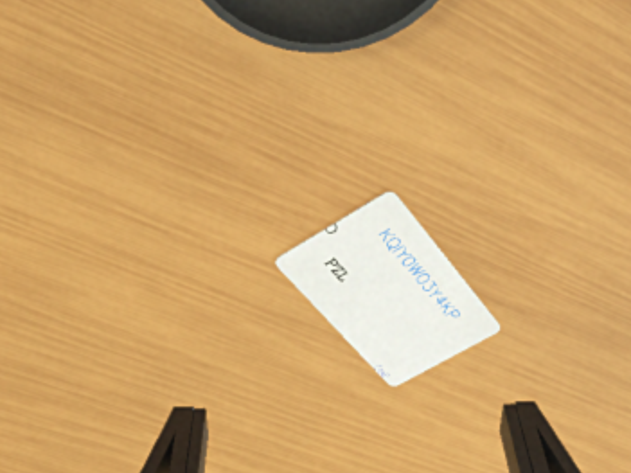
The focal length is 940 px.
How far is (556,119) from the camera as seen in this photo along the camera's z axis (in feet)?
1.087

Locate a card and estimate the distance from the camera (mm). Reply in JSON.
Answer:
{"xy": [389, 290], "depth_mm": 371}

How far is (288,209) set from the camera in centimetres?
34.7

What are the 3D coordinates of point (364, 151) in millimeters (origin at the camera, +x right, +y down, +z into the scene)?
(17, -30, 334)

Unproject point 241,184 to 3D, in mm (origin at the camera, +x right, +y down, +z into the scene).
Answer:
(-26, -19, 339)

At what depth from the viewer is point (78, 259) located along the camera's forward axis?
355mm

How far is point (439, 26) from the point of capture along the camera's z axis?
0.308 metres

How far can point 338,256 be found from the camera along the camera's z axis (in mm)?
360

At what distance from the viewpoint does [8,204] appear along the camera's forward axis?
338 mm

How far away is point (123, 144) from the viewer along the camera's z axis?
327 millimetres

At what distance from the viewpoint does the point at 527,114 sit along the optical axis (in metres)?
0.329
